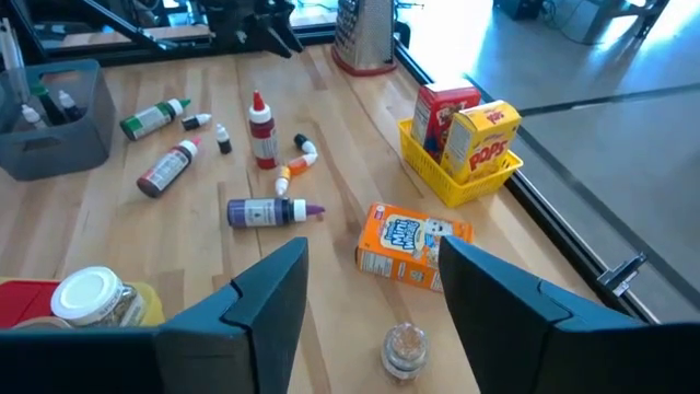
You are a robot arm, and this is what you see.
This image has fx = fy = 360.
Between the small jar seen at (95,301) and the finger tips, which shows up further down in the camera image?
The small jar seen at (95,301) is further down in the camera image.
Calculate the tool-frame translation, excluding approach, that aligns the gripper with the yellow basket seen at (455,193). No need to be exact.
To center the yellow basket seen at (455,193) on the tool axis, the gripper moves 128 millimeters right and 105 millimeters down.
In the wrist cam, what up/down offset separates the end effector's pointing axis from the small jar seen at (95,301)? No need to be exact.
Seen from the wrist camera, the small jar seen at (95,301) sits off the gripper axis vertically, at 116 millimeters down.
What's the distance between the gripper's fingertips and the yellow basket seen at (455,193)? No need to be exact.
Distance from the fingertips to the yellow basket seen at (455,193): 373 millimeters.
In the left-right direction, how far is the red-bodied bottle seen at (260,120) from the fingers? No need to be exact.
The horizontal offset in the image from the tool tip to the red-bodied bottle seen at (260,120) is 127 millimeters left.
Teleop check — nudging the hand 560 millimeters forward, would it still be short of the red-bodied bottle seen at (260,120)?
No.
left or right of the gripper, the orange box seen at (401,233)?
Compared with the jaws, the orange box seen at (401,233) is off to the right.
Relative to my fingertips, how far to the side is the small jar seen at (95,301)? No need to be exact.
The side offset from the fingertips to the small jar seen at (95,301) works out to 203 millimeters left.
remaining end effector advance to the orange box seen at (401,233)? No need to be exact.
The forward offset of the orange box seen at (401,233) from the gripper's fingertips along the approach axis is 267 millimeters.
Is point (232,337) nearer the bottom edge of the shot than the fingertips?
Yes.
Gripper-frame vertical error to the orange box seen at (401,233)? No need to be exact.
The up/down move of the end effector in its own frame that lines it up with the orange box seen at (401,233) is 129 millimeters down.
